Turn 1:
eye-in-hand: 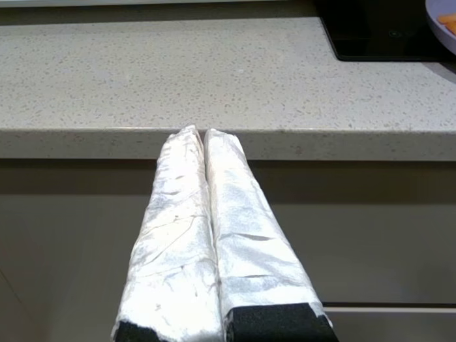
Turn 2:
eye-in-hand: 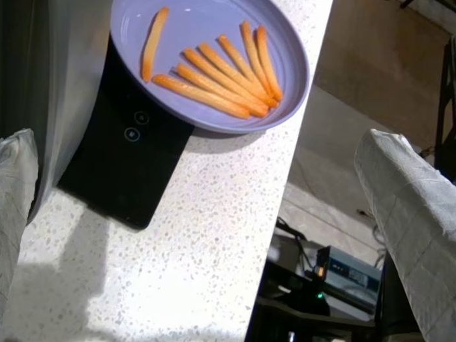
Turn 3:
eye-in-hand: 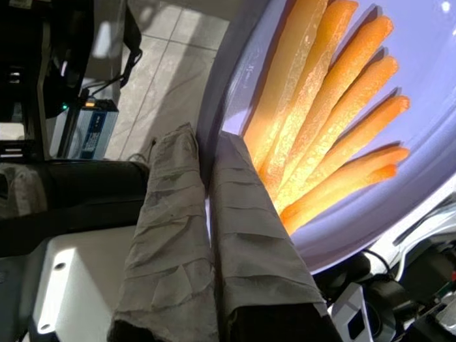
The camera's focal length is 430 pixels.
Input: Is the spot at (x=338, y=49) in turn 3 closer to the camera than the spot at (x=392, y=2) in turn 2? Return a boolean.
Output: True
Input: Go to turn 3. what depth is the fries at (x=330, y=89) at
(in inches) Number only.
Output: 6.5
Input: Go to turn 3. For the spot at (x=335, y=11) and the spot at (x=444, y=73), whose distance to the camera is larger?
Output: spot at (x=444, y=73)
